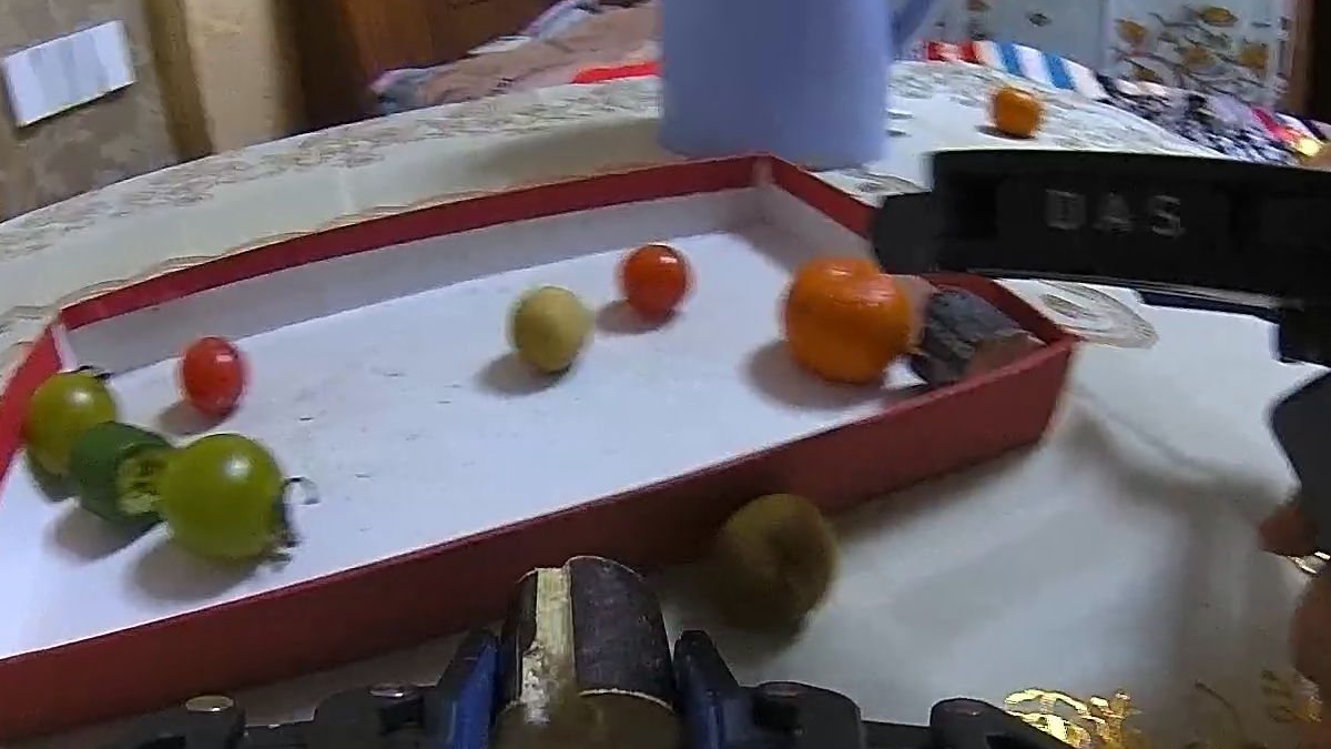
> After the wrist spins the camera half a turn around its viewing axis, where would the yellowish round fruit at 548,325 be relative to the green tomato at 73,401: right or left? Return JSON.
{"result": "left"}
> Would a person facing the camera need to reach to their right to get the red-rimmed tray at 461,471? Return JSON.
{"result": "yes"}
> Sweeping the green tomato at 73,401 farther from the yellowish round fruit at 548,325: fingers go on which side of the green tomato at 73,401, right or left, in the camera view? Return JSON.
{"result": "right"}
